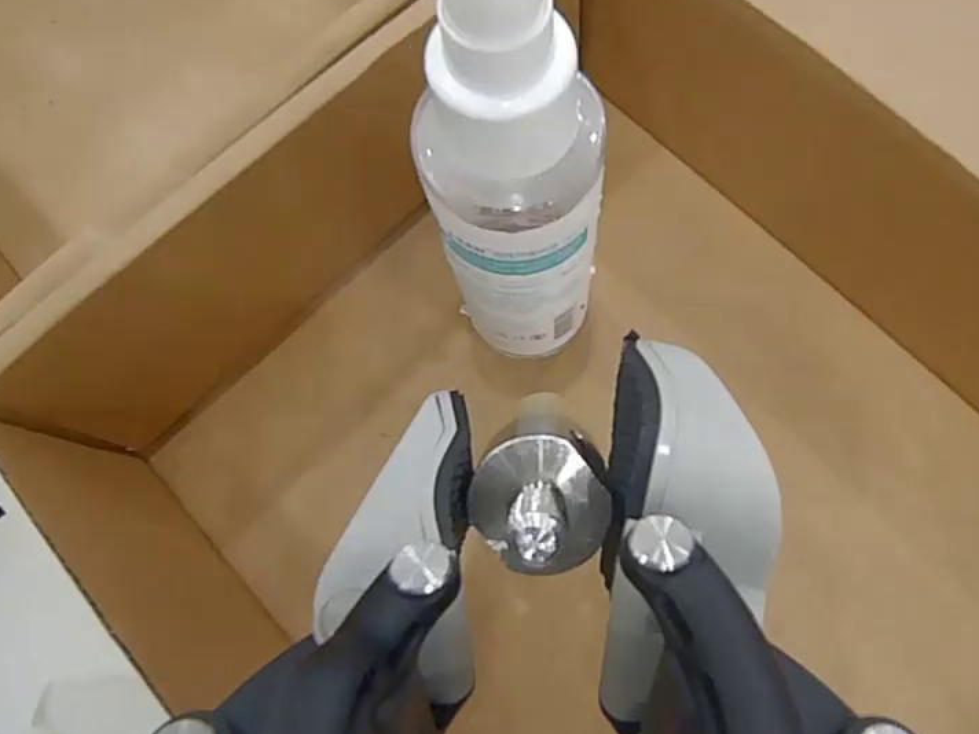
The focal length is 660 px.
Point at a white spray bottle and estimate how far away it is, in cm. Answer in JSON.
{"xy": [510, 121], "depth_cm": 11.2}
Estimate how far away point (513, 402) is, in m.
0.214
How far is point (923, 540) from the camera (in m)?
0.200
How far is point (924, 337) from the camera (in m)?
0.204
